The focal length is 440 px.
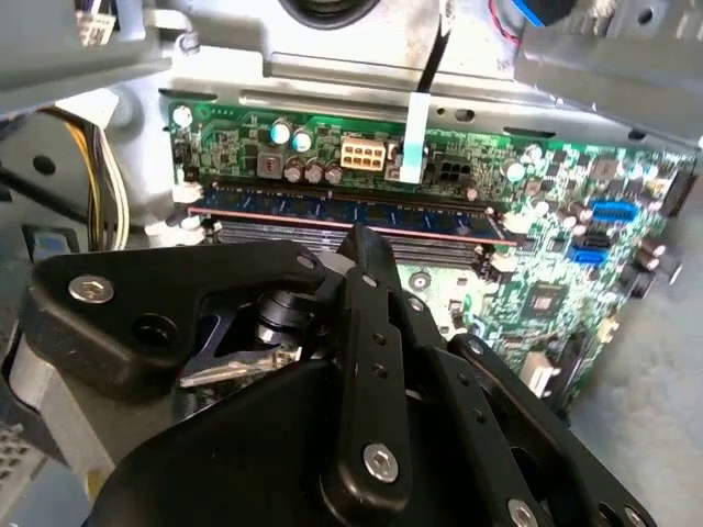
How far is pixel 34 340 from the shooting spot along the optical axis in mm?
66

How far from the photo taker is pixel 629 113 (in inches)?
4.57

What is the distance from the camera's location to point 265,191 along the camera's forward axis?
7.58 inches

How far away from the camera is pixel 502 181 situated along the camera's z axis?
0.205 meters

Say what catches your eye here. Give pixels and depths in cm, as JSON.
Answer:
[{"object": "ram", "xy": [342, 212], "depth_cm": 18.2}]

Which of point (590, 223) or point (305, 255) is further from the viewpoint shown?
point (590, 223)

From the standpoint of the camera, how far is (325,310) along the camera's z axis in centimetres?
11.1

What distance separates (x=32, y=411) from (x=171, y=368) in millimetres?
27

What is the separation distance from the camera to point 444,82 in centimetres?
19.5

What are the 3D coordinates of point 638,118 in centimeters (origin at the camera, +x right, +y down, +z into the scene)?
(7.5, -3.8, 11.3)

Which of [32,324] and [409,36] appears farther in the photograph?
[409,36]

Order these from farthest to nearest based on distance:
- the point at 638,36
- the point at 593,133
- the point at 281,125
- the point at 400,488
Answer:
1. the point at 593,133
2. the point at 281,125
3. the point at 638,36
4. the point at 400,488

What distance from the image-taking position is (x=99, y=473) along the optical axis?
59 mm

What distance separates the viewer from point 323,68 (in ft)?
0.627

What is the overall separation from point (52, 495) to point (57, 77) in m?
0.127

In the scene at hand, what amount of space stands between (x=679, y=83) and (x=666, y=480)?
0.667ft

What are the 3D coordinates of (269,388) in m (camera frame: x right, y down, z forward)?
(-0.014, 0.022, 0.076)

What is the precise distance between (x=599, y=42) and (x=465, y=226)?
0.263 feet
